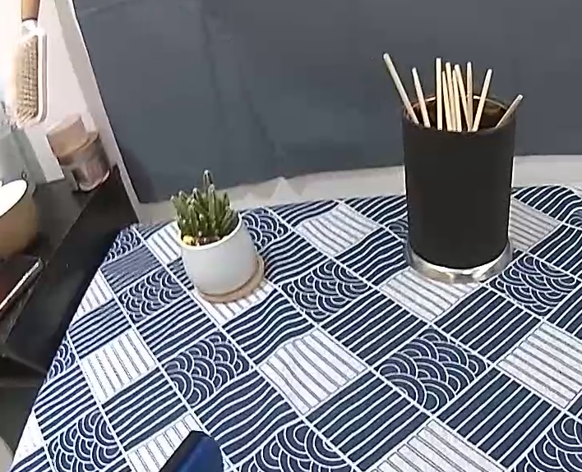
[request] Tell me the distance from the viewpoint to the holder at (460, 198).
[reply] Its depth is about 442 millimeters.
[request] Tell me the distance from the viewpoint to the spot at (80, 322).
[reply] Its depth is about 568 millimeters.
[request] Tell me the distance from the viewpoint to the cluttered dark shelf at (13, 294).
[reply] Its depth is about 521 millimeters.
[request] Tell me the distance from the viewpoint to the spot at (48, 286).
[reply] Its depth is about 563 millimeters.
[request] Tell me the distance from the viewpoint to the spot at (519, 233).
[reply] Its depth is about 530 millimeters.
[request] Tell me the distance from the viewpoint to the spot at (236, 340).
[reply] Its depth is about 486 millimeters.
